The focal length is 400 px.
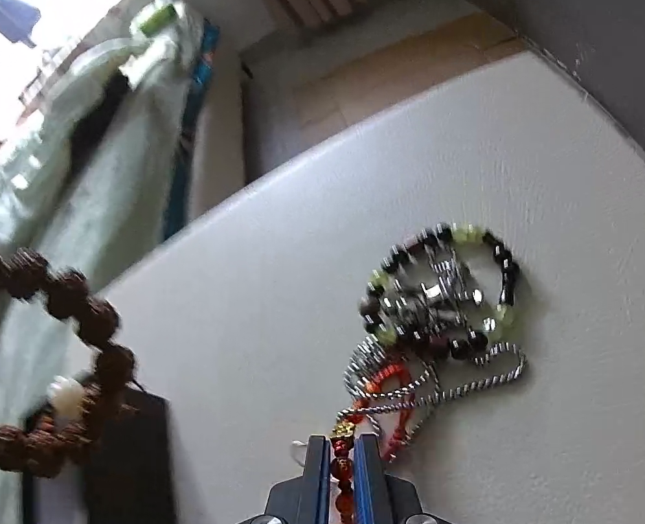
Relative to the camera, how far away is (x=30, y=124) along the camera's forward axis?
100.4 centimetres

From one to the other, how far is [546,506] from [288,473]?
0.109 meters

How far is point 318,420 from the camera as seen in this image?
163 millimetres

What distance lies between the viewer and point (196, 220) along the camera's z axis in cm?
65.4

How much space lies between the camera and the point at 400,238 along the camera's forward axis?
18.7cm

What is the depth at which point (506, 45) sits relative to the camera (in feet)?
2.944

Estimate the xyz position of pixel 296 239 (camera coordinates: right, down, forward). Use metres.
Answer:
(-0.014, -0.013, 0.223)

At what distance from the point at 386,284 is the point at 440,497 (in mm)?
91

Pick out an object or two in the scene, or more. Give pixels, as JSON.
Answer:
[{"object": "red beaded cord", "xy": [342, 471]}]

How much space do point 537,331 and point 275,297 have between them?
13.1 cm

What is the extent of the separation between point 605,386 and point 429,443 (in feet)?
0.230

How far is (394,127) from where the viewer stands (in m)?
0.229

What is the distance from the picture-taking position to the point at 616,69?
0.534 metres

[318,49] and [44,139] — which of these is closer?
[44,139]

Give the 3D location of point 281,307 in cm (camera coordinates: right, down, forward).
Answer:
(-2.1, 2.3, 20.5)

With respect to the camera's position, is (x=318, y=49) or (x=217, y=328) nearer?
(x=217, y=328)

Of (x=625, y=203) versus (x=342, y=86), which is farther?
(x=342, y=86)

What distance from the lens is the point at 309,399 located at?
0.170 metres
